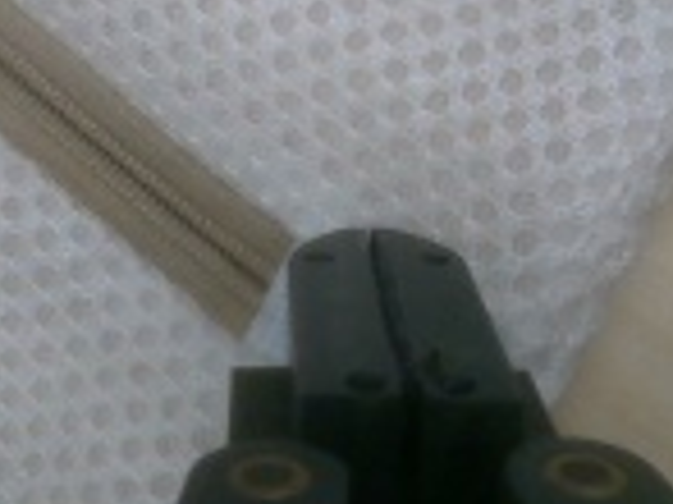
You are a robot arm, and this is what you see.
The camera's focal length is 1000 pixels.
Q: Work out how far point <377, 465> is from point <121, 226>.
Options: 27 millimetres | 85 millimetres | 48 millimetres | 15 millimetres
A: 48 millimetres
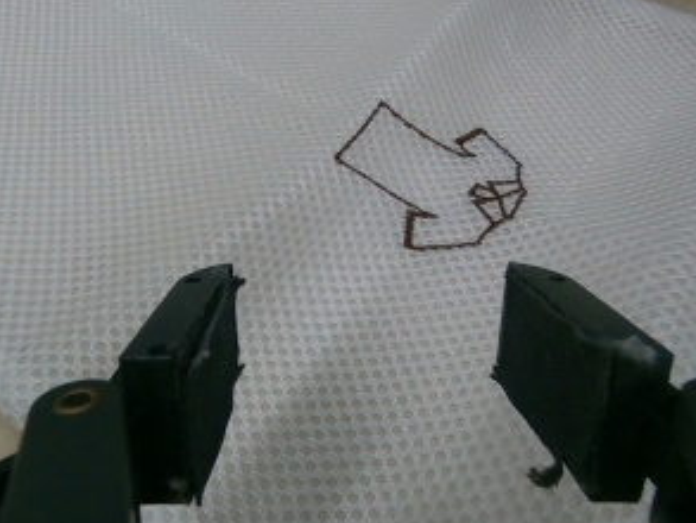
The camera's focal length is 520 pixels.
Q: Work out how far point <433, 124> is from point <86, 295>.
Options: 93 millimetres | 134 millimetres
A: 134 millimetres
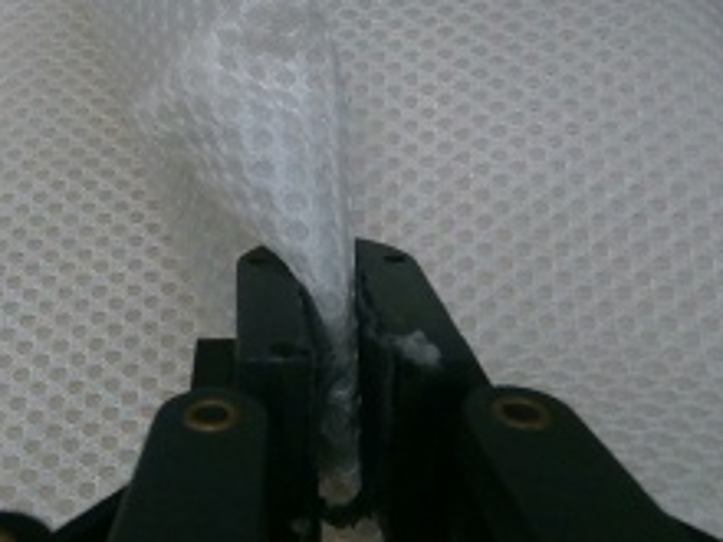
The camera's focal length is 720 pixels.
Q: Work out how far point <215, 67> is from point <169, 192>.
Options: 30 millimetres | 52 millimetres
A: 30 millimetres
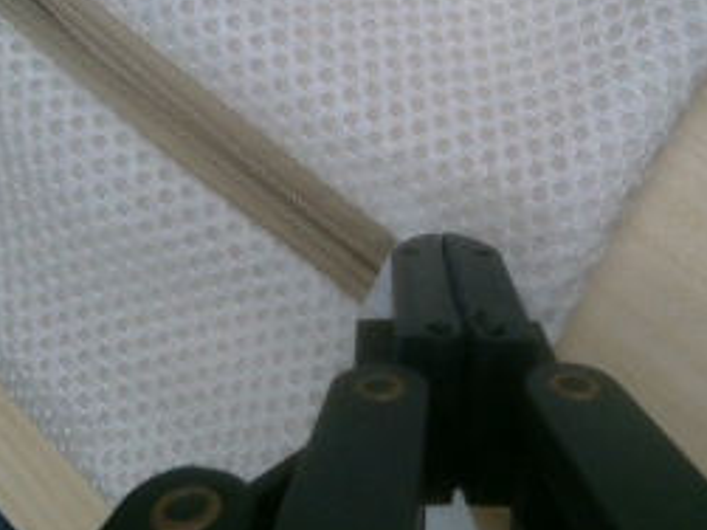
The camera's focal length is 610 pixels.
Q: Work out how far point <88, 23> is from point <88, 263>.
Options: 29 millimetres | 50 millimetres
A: 50 millimetres
